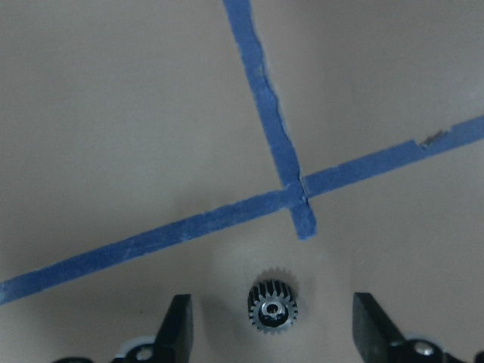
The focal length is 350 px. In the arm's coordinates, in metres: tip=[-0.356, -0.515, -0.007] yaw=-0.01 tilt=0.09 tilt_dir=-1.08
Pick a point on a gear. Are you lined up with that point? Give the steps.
Gear: at (273, 306)
Where the gripper would land: (271, 308)
Gap right in the picture ~ 0.001 m
Gap up in the picture ~ 0.001 m
Picture right, in the arm's axes = (cos(yaw), sin(yaw)) = (cos(-0.01), sin(-0.01)) = (1.000, -0.010)
Picture up, in the arm's axes = (-sin(yaw), cos(yaw)) = (0.010, 1.000)
Move = gap right * picture right + gap up * picture up = 0.001 * (1.000, -0.010) + 0.001 * (0.010, 1.000) = (0.001, 0.001) m
Target = tip + move = (-0.356, -0.515) + (0.001, 0.001) = (-0.355, -0.514) m
Length of the move = sqrt(0.001**2 + 0.001**2) = 0.001 m
Lined up (within 0.02 m)? 0.001 < 0.02, so yes
